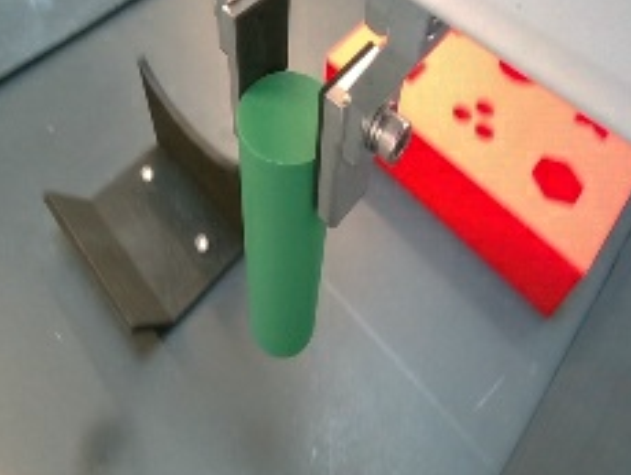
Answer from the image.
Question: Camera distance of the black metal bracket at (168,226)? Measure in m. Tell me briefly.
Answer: 0.347 m or so.

